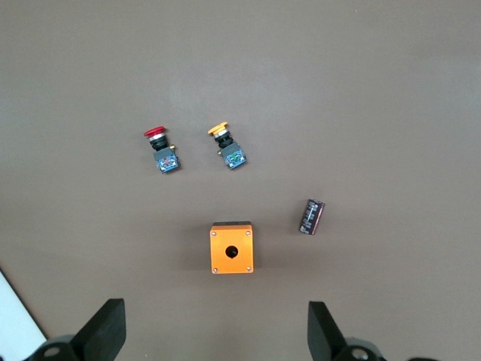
(1) Along the approach axis only, how far from the fingertips to the orange box at (231, 249) (millimeters)? Just the number.
Solution: 372
